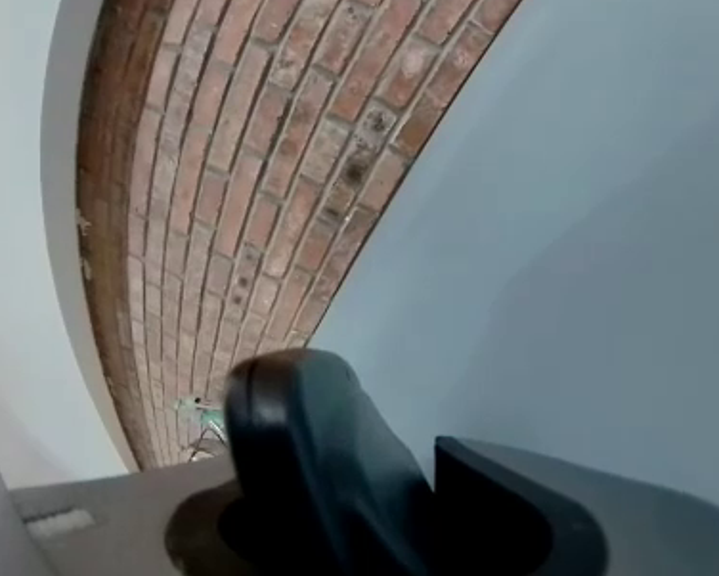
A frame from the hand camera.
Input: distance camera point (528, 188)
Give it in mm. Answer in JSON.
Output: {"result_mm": 192}
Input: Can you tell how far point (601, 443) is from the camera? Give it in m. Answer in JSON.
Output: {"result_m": 0.092}
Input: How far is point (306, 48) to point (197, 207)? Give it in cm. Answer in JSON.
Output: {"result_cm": 36.2}
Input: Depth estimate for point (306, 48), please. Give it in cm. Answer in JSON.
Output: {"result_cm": 38.1}
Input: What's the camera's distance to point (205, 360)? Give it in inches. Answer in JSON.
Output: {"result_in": 32.5}
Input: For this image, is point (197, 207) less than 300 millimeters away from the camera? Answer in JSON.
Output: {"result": false}
